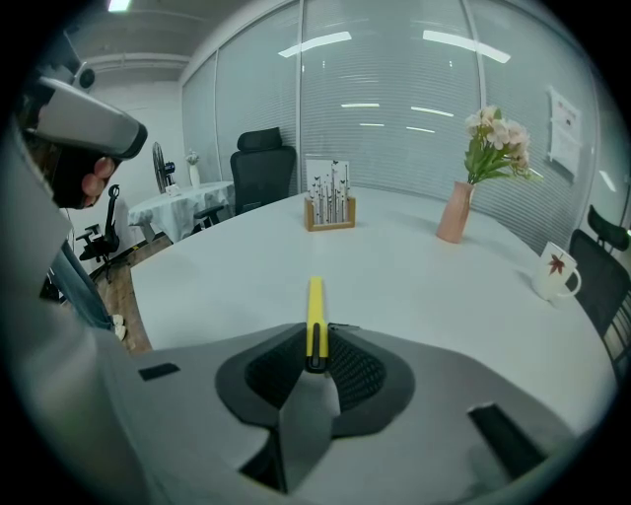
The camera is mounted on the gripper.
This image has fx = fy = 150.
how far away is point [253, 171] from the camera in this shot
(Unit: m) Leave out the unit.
1.006

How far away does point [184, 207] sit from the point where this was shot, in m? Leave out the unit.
0.805

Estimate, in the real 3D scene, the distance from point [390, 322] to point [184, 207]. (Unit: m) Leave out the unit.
1.243

